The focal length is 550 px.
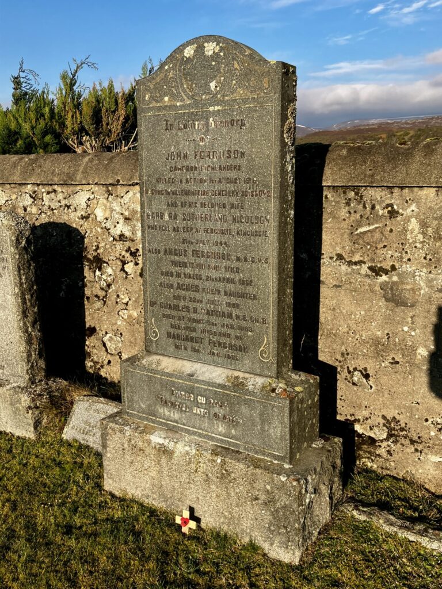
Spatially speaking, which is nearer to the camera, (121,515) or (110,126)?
(121,515)

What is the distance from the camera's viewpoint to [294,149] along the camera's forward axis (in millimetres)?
3217

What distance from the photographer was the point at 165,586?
3.05 meters

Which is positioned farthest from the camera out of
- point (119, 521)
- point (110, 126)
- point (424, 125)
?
point (110, 126)

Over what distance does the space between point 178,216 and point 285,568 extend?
2.24m

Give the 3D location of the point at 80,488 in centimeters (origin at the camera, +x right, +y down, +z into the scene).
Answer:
(-103, 143, 404)

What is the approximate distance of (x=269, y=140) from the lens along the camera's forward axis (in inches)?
123

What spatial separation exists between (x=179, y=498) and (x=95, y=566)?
67 cm

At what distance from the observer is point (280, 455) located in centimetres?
333

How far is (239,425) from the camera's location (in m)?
3.47

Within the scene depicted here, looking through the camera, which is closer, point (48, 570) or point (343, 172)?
point (48, 570)

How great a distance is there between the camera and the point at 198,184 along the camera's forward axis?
3467mm

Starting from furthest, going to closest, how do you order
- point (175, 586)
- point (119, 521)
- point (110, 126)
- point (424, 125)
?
point (110, 126)
point (424, 125)
point (119, 521)
point (175, 586)

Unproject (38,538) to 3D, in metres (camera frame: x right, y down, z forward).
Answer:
(-1.16, 1.55, 3.50)

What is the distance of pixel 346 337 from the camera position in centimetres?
403

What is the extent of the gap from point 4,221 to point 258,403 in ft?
9.02

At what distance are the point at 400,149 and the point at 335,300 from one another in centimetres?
113

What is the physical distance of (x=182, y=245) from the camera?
11.9ft

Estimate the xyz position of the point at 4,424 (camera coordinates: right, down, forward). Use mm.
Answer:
(-1963, 1179, 4988)

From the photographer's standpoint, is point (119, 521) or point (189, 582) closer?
point (189, 582)

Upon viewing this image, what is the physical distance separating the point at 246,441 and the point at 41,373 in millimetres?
2387

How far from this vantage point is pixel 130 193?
499cm

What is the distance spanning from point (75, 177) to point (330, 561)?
3.95 meters
